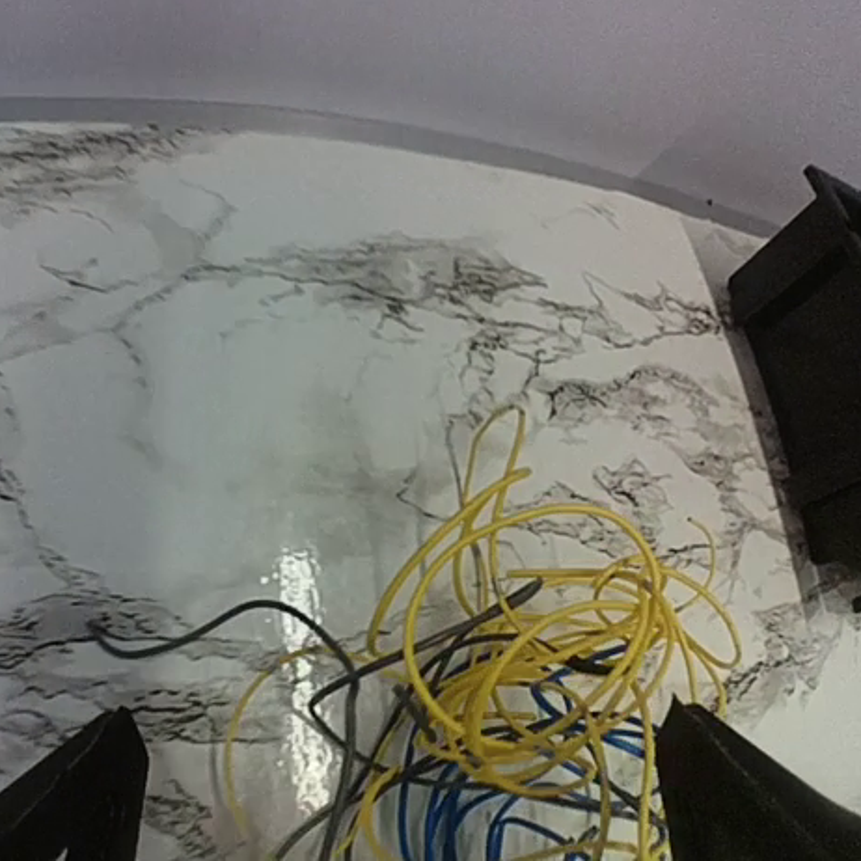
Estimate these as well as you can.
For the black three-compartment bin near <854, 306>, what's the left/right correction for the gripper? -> Roughly 182mm right.
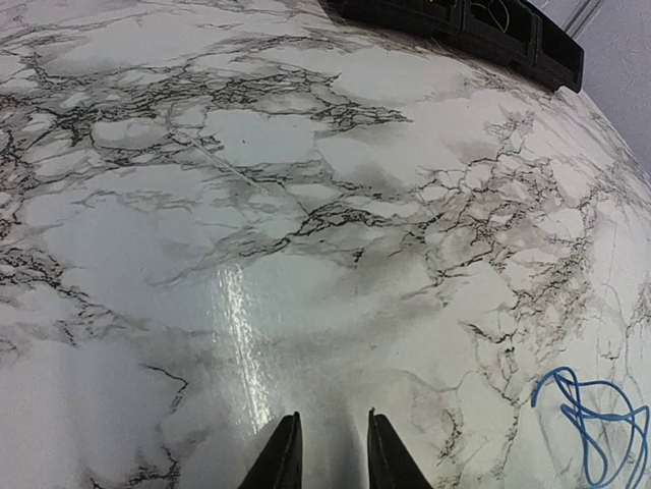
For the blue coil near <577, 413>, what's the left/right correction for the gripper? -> Roughly 128mm right.
